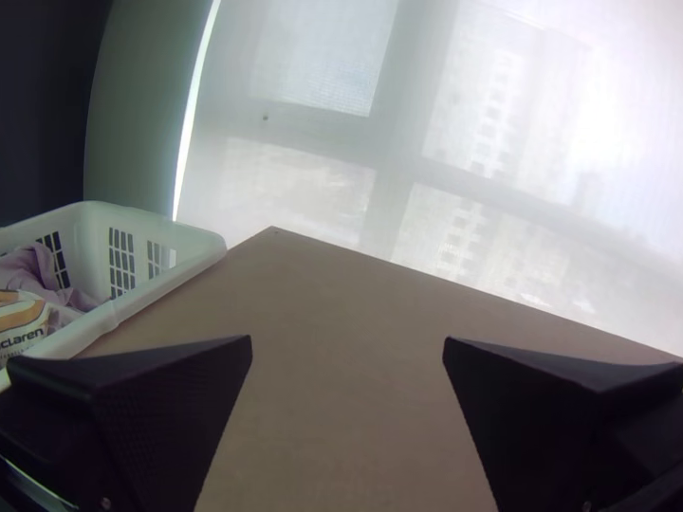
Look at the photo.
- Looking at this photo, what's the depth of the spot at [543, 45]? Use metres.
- It's roughly 0.506 metres from the lens.
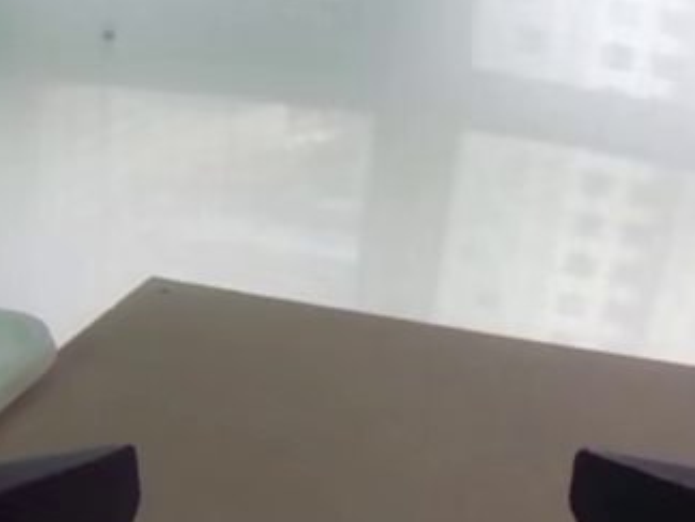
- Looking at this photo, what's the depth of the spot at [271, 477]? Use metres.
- It's roughly 0.365 metres from the lens.
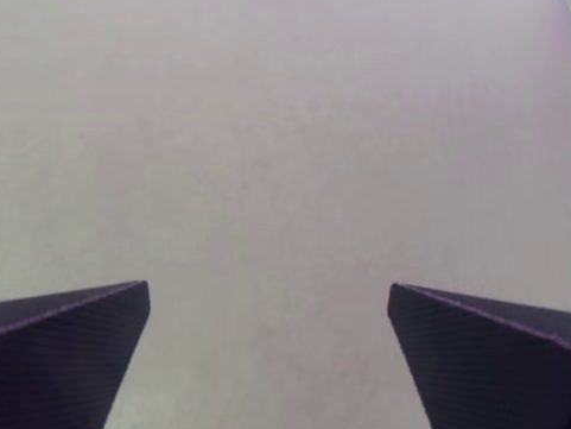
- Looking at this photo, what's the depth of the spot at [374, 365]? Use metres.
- It's roughly 0.279 metres from the lens.
